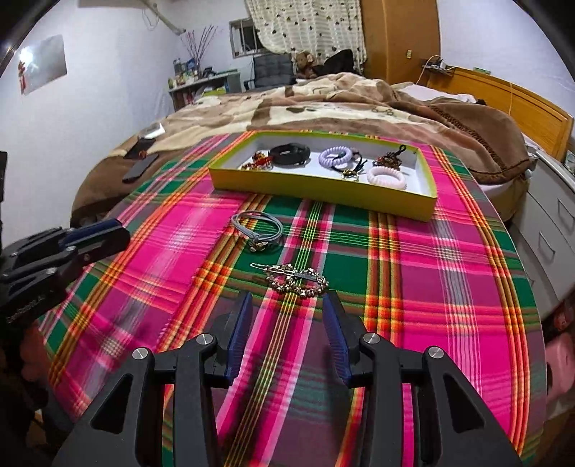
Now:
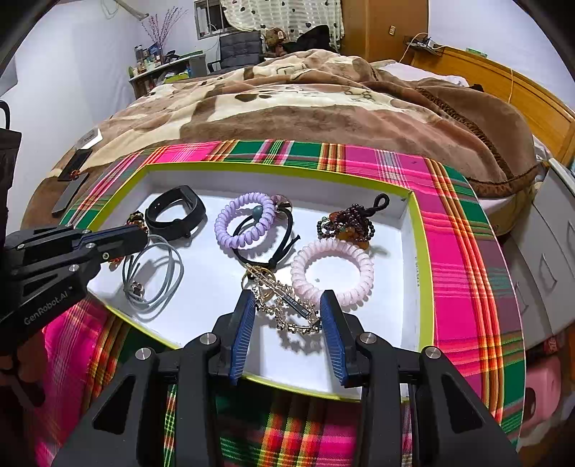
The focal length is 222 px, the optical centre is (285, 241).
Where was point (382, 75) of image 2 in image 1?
[401, 96]
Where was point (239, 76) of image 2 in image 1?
[281, 93]
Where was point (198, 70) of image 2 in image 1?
[234, 87]
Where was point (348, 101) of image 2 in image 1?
[375, 116]
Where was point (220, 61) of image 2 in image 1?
[255, 80]
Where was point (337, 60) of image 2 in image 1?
[363, 83]
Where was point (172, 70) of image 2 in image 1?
[210, 86]
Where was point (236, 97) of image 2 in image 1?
[287, 109]
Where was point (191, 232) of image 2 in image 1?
[302, 163]
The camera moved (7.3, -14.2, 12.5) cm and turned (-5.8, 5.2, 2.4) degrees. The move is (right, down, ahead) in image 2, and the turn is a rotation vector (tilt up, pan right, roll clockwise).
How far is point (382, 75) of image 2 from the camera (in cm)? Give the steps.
In image 1: (401, 96)
Lens distortion: too large to triangulate
Depth by eye ≈ 86.3 cm
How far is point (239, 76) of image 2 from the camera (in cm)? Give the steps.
In image 1: (281, 93)
Lens distortion: too large to triangulate
Depth by eye ≈ 84.2 cm
